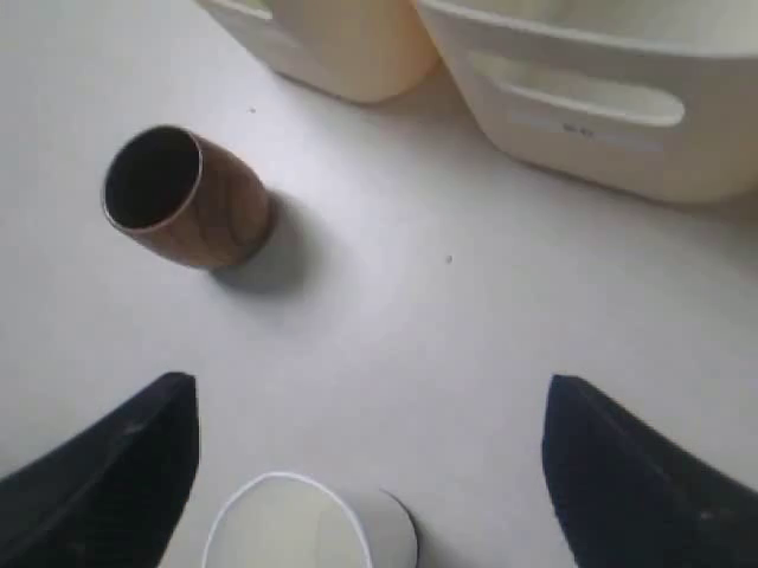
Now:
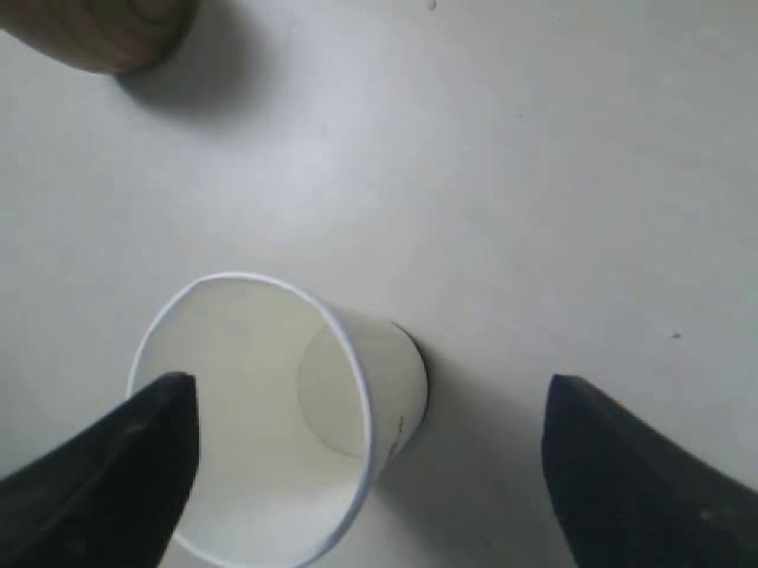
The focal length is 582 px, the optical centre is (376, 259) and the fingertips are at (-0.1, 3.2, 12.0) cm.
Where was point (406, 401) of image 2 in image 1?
[402, 565]
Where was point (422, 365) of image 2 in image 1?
[413, 534]
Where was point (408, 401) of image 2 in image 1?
[403, 565]
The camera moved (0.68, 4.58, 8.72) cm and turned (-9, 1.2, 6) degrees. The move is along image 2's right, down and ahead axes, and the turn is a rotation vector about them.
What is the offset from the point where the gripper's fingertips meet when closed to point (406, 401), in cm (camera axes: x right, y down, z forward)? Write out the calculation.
Match in image 1: (402, 565)
Lens distortion: small
With the camera's turn undone = (402, 565) rotated by (9, -1.2, -6) degrees = (414, 453)
Disparity in y = 453 - 401 = 52 px
Pixels from centre = 453 - 259 = 194 px
Depth = (focal length · move down - pixels from centre · move ahead) / disparity = (582 · 4.58 - 194 · 8.72) / 52 = (2665.56 - 1691.68) / 52 = 973.88 / 52 = 18.7 cm
Right of the camera = (x - centre x) · depth / focal length = (406 - 376) · 18.7 / 582 = 1.0 cm
Down from the camera = (y - centre y) · depth / focal length = (401 - 259) · 18.7 / 582 = 4.6 cm
Offset = (right, down, depth) - fingertips = (1.0, 4.6, 18.7) - (-0.1, 3.2, 12.0) = (1.1, 1.4, 6.7) cm
Between the fingers? no
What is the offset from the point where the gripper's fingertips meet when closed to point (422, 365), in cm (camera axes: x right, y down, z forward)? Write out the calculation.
Match in image 1: (413, 534)
Lens distortion: small
With the camera's turn undone = (413, 534) rotated by (9, -1.2, -6) degrees = (421, 425)
Disparity in y = 425 - 365 = 60 px
Pixels from centre = 425 - 259 = 166 px
Depth = (focal length · move down - pixels from centre · move ahead) / disparity = (582 · 4.58 - 166 · 8.72) / 60 = (2665.56 - 1447.52) / 60 = 1218.04 / 60 = 20.3 cm
Right of the camera = (x - centre x) · depth / focal length = (422 - 376) · 20.3 / 582 = 1.6 cm
Down from the camera = (y - centre y) · depth / focal length = (365 - 259) · 20.3 / 582 = 3.7 cm
Offset = (right, down, depth) - fingertips = (1.6, 3.7, 20.3) - (-0.1, 3.2, 12.0) = (1.7, 0.5, 8.3) cm
Between the fingers? no
